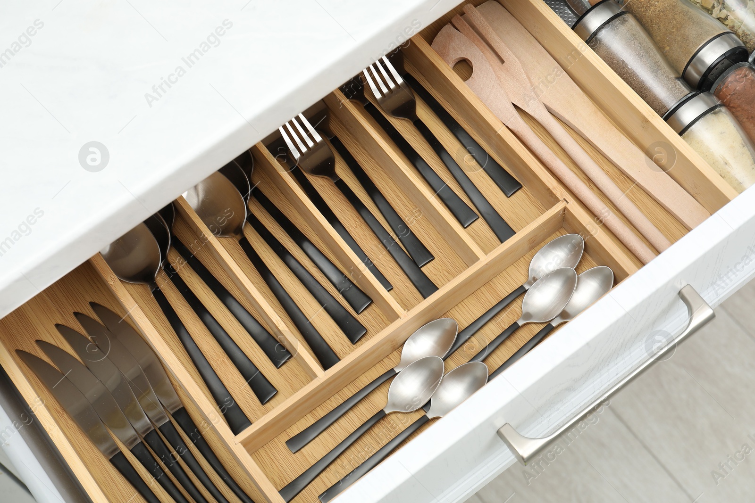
Query: Of the fork seen at (407, 109) and the metal jar lid seen at (713, 60), name the bigger one.
Result: the fork
Query: What is the longest measurement of the spoon seen at (145, 271)? Report lengths in centimetres.
Result: about 18.0 cm
Query: The length of the metal drawer handle seen at (541, 443) is what? Report lengths in centimetres.
Result: about 15.5 cm
Query: Can you tell how far the metal drawer handle seen at (541, 443) is from the camera? Report lengths in centimetres.
Result: about 53.8 cm
